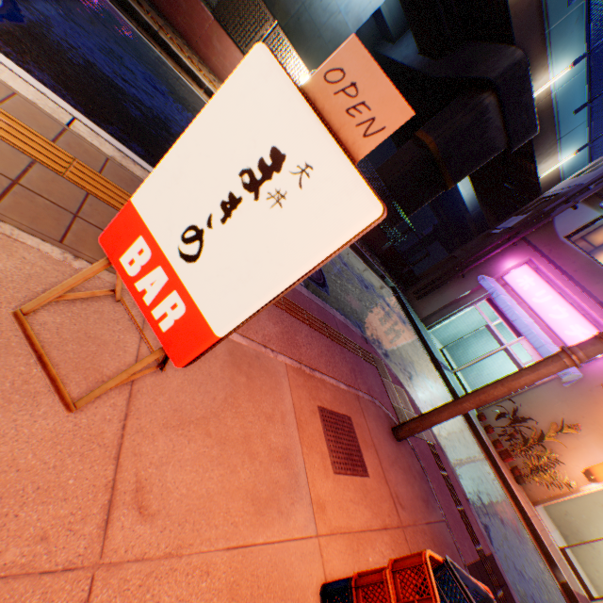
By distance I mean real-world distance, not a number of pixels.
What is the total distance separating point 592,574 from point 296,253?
17.1 m

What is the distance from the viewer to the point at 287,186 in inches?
44.8

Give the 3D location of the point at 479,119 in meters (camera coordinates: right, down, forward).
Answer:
(7.90, -8.11, 13.41)

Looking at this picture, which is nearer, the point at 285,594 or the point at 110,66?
the point at 285,594

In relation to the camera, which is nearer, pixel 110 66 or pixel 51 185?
pixel 51 185

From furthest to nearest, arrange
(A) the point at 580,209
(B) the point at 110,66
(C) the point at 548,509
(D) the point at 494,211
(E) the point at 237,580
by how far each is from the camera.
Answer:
(D) the point at 494,211 → (A) the point at 580,209 → (C) the point at 548,509 → (B) the point at 110,66 → (E) the point at 237,580

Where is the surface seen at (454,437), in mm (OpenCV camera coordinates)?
(4062, 3612, 8000)

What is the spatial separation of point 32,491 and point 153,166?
3.66 m

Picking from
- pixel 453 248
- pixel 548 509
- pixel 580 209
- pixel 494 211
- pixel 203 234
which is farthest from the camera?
pixel 453 248

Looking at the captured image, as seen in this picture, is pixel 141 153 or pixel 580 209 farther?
pixel 580 209

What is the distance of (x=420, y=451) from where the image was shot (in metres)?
4.83

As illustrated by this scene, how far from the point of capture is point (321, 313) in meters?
4.89

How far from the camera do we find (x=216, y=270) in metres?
1.30

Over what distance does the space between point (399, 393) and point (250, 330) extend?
12.7 ft

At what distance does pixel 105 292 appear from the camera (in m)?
1.82

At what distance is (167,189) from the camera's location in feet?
4.39

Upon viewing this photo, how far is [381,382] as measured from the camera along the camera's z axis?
5250 millimetres

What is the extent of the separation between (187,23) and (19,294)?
1028cm

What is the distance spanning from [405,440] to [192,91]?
8643 millimetres

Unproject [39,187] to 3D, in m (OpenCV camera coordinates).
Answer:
(-1.77, -0.77, 2.04)

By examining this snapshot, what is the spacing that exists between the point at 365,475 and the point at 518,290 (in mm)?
13366

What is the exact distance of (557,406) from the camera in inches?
425

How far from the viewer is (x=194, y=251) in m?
1.33
